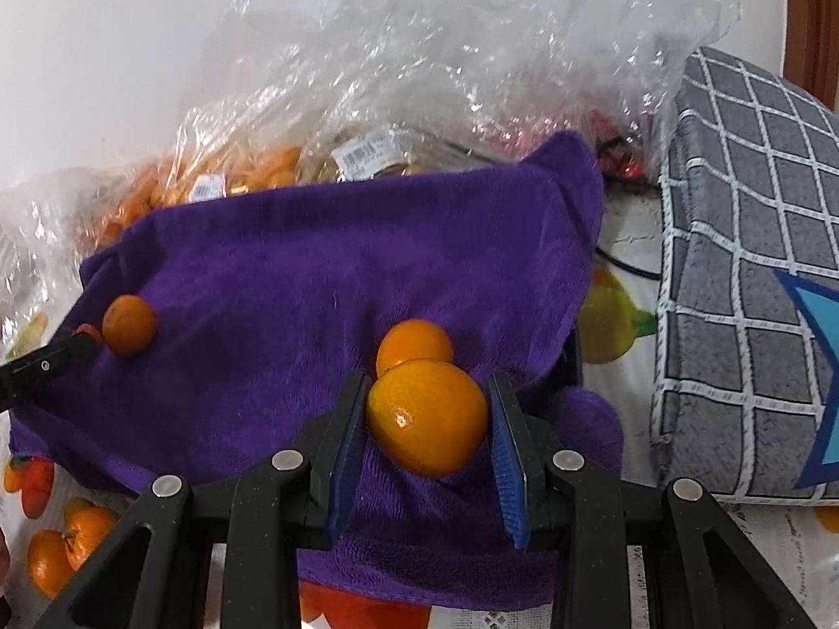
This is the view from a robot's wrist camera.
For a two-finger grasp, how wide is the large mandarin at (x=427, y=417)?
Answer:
Roughly 3.3 centimetres
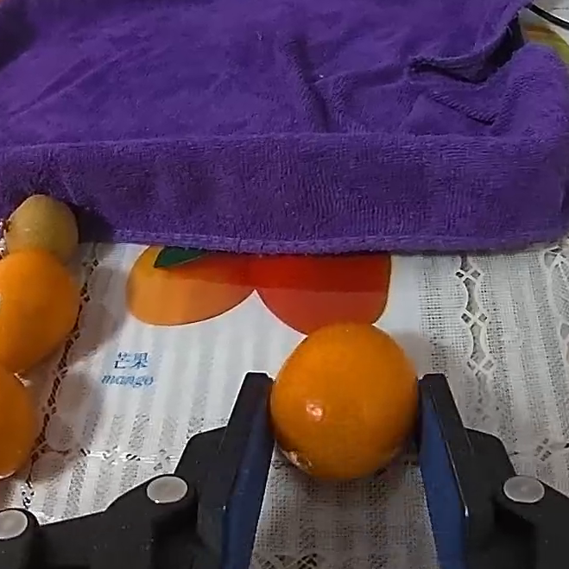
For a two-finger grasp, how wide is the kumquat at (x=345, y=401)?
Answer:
Roughly 3.1 centimetres
